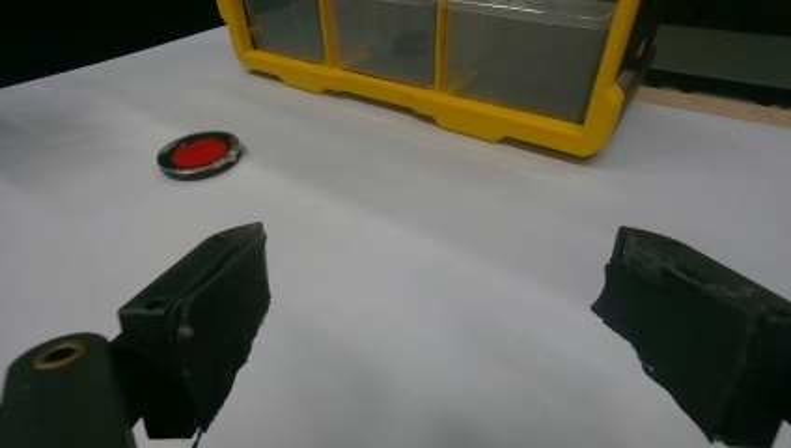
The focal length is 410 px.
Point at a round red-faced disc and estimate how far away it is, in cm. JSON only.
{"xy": [202, 154], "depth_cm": 30.8}
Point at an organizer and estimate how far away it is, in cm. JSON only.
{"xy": [517, 70], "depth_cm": 28.9}
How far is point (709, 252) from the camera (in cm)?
21.9
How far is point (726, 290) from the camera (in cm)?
6.5
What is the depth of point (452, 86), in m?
0.326
